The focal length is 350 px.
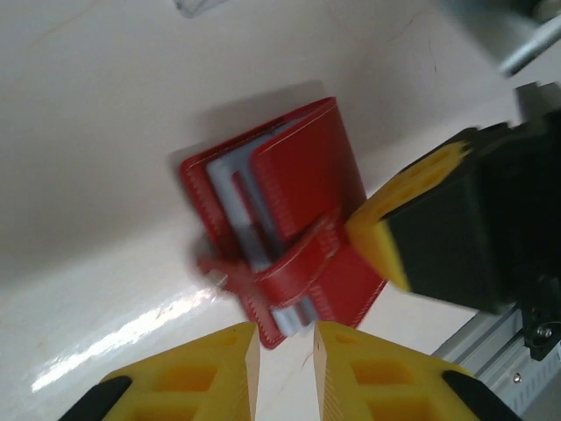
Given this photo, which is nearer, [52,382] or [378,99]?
[52,382]

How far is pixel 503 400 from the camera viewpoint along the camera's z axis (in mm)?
315

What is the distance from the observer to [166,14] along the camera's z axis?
137mm

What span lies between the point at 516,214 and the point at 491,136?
1.23 inches

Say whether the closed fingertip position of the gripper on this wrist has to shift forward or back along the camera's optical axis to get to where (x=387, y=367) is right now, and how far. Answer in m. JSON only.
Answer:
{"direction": "back", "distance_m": 0.023}

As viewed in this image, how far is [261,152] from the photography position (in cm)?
12.8

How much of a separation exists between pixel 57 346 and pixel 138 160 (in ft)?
0.257

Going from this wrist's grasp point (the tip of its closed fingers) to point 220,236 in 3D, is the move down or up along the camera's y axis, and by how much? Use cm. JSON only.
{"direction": "up", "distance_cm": 2.3}

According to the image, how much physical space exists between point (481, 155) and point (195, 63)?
11.6 centimetres

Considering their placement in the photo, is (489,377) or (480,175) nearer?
(480,175)

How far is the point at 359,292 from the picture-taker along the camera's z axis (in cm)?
17.2

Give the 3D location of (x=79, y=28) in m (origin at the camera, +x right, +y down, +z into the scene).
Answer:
(-0.073, -0.066, 0.124)

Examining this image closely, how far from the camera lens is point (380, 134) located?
202mm

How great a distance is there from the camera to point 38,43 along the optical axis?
0.118 metres

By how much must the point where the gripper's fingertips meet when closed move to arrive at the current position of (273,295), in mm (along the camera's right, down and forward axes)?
(-4, -2, 39)

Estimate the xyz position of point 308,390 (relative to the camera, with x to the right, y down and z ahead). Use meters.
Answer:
(0.016, 0.104, 0.198)

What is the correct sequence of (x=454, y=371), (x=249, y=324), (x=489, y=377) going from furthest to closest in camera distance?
1. (x=489, y=377)
2. (x=249, y=324)
3. (x=454, y=371)

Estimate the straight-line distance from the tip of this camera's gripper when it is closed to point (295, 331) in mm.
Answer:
78

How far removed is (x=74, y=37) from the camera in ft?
0.404

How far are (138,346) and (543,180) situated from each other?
16.1 cm

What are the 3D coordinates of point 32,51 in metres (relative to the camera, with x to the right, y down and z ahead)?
(-0.086, -0.055, 0.118)

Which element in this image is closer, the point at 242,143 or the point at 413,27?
the point at 242,143

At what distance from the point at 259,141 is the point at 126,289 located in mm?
83

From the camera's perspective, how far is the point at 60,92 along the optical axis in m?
0.123

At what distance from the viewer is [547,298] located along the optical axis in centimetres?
11.5

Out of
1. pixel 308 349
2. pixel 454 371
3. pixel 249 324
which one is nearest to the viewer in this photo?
pixel 454 371
